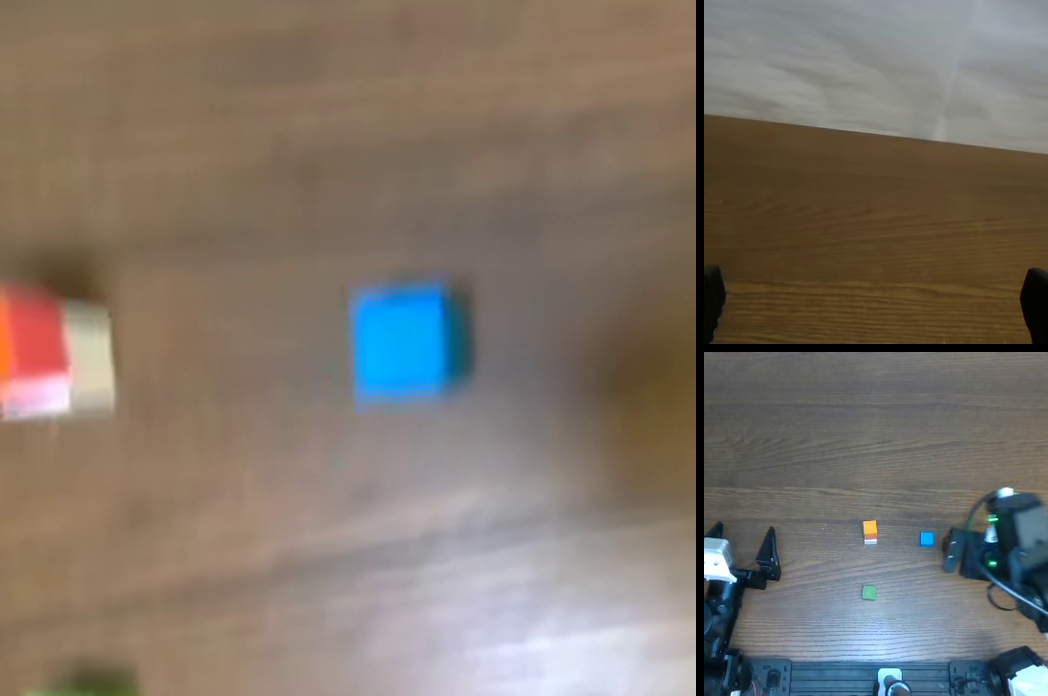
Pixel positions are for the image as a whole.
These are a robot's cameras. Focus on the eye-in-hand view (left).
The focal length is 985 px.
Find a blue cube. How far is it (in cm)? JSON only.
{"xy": [406, 340], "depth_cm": 27.2}
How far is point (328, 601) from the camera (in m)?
0.311
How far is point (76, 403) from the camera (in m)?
0.321
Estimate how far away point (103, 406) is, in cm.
32.5
